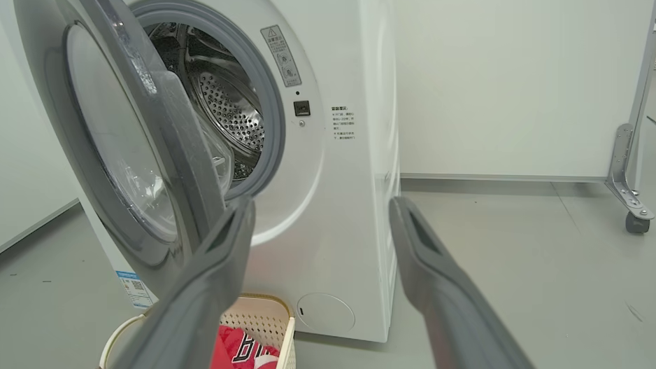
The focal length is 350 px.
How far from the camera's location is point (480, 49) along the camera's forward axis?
2.906 feet

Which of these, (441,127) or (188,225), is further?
(441,127)

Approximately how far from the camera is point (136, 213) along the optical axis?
1.586ft

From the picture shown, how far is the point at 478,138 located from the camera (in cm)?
98.1

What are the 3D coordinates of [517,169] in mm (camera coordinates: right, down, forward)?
(527, -40, 988)

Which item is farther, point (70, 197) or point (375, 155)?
point (70, 197)

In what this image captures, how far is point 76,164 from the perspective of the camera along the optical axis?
0.482 m

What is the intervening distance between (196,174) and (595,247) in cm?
88.1

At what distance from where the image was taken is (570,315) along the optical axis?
2.032 ft

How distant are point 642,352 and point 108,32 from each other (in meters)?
0.809

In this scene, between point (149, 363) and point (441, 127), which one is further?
point (441, 127)

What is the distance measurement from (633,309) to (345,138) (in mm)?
619

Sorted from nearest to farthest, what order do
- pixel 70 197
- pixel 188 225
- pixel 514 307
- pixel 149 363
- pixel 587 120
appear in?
pixel 149 363 < pixel 188 225 < pixel 514 307 < pixel 587 120 < pixel 70 197

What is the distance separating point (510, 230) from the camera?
0.883m

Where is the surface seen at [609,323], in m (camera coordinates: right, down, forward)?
(0.488, 0.240, 0.593)

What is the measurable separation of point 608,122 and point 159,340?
43.64 inches

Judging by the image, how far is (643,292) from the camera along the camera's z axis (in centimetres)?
64.2

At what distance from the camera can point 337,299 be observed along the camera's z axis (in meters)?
0.564

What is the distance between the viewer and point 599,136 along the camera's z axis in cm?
89.6

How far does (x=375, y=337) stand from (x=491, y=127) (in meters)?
0.665

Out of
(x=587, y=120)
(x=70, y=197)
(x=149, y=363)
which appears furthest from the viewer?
(x=70, y=197)

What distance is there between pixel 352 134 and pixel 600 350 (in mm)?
537

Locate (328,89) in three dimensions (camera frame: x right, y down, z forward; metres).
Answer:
(-0.001, -0.114, 0.418)
